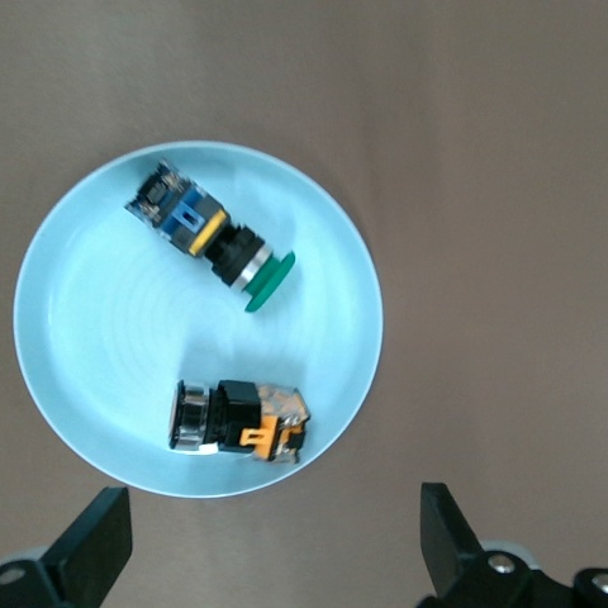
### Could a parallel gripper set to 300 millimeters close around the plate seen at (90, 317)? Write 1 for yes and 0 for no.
1

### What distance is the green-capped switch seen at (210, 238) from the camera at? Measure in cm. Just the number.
22.4

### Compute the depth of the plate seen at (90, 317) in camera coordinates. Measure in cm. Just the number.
25.8

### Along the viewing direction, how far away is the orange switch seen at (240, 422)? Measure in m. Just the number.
0.241

